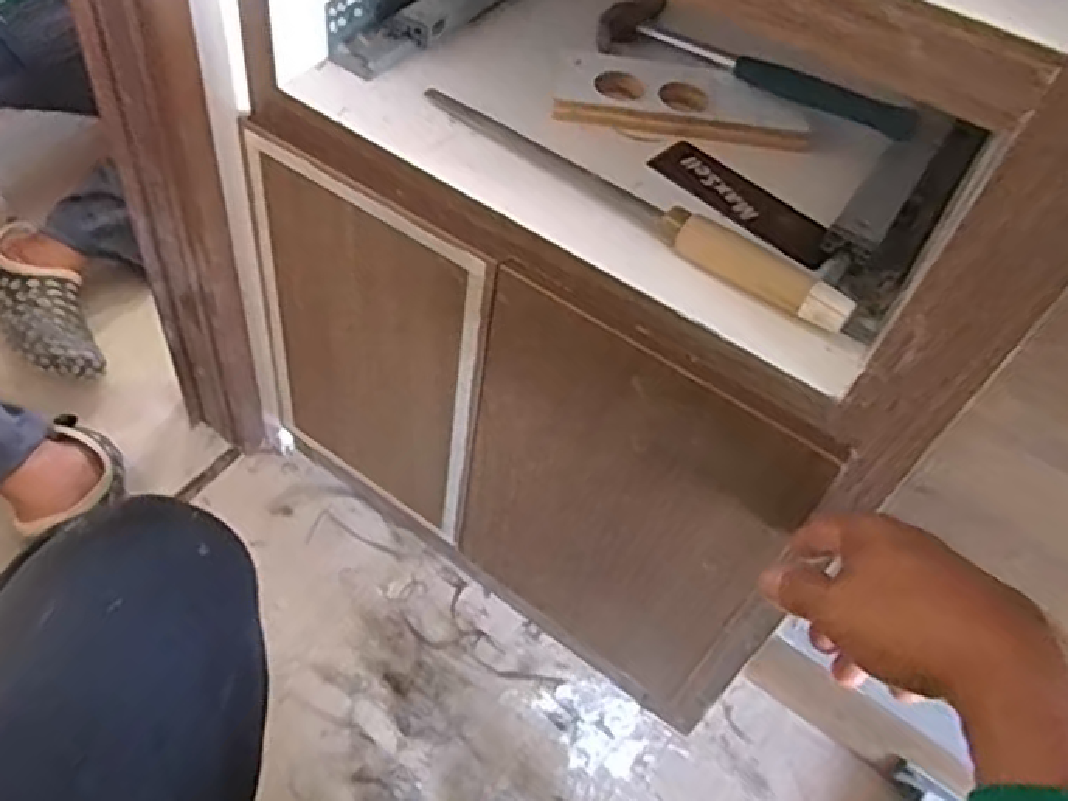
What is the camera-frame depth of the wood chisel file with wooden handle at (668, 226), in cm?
55.7
